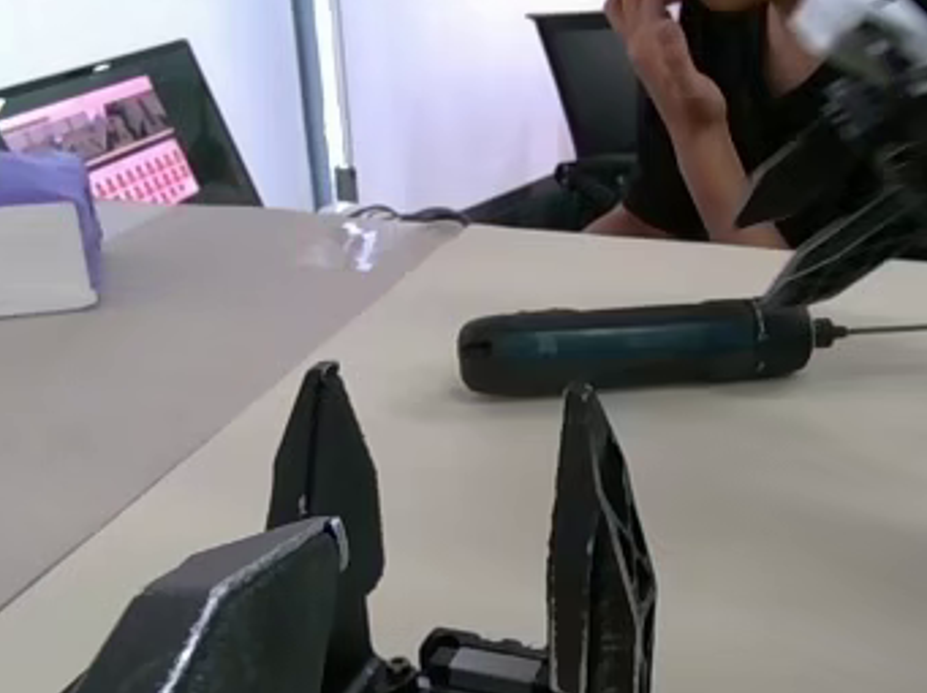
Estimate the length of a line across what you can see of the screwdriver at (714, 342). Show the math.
Physical size ≈ 3.8 cm
Endpoints: (712, 303), (717, 382)
Apparent size = sqrt((717 - 712)^2 + (382 - 303)^2) = 79 px
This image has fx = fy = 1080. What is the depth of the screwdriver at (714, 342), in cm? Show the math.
Depth = focal length * physical size / apparent size = 1080 * 3.8 / 79 = 51.9 cm
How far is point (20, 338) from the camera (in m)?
0.582
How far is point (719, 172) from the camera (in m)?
0.853
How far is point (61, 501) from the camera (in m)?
0.425
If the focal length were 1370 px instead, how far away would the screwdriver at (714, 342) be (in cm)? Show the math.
Depth = focal length * physical size / apparent size = 1370 * 3.8 / 79 = 65.9 cm
